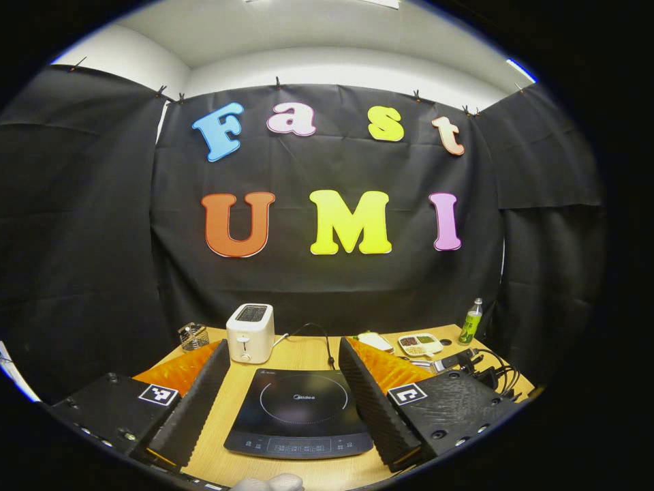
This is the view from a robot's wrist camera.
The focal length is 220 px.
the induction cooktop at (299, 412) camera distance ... 318 millimetres
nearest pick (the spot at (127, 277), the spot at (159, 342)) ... the spot at (127, 277)
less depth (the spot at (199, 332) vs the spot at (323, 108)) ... the spot at (199, 332)
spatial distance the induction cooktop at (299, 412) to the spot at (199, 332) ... 445 millimetres
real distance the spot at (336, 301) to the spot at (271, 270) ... 310 millimetres
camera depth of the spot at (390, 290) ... 911 millimetres
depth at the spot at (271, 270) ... 857 millimetres
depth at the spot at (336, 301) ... 883 millimetres
